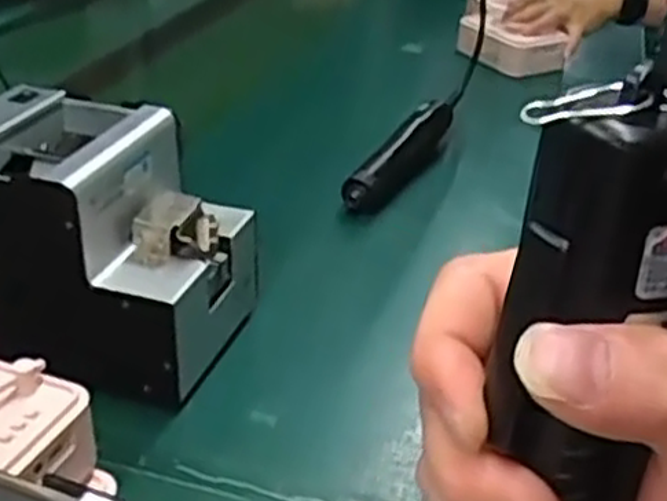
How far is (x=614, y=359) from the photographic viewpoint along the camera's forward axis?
0.17 metres

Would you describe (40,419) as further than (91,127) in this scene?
No

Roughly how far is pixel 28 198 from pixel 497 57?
75.5cm

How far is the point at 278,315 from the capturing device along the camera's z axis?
0.79 meters

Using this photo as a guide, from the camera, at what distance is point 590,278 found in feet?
0.63

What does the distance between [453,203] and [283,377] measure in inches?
9.60

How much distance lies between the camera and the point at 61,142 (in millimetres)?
636

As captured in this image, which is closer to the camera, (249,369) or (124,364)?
(124,364)

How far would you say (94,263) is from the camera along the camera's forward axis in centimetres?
54.7

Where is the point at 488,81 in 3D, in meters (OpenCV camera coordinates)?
(0.192, -0.208, 1.109)

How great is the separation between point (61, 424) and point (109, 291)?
12.2 centimetres

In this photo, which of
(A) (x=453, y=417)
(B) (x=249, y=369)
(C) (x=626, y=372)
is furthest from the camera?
(B) (x=249, y=369)

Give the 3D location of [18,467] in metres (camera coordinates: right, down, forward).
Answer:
(-0.140, 0.096, 0.415)

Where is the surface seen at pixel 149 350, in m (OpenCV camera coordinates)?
(-0.111, 0.060, 0.555)

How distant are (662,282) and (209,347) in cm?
49.3

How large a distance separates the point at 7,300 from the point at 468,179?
1.669 feet

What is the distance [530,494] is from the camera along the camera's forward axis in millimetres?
204

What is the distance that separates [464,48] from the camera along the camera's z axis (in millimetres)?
1195

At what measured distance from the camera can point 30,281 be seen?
0.56 m

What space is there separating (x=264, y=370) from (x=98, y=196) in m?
0.29

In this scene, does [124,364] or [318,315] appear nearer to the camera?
[124,364]

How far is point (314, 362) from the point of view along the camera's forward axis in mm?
801

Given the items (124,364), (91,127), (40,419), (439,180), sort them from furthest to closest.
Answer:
(439,180), (91,127), (124,364), (40,419)
